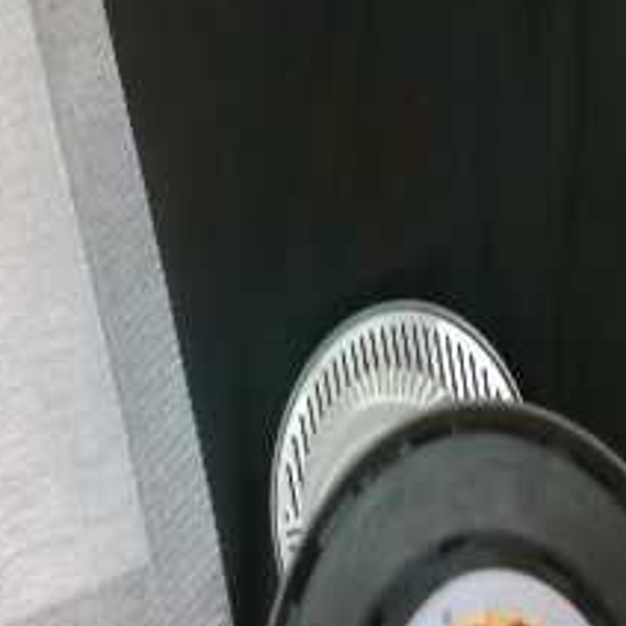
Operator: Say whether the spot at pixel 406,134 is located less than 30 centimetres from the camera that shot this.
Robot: nope
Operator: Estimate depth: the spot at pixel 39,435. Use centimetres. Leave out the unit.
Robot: 43.4
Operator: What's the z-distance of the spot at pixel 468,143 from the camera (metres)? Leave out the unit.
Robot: 0.414
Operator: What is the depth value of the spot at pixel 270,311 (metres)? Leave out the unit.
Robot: 0.423
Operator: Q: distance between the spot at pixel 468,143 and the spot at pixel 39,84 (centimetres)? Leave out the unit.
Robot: 24.5
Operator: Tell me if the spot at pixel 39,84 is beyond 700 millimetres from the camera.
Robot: nope
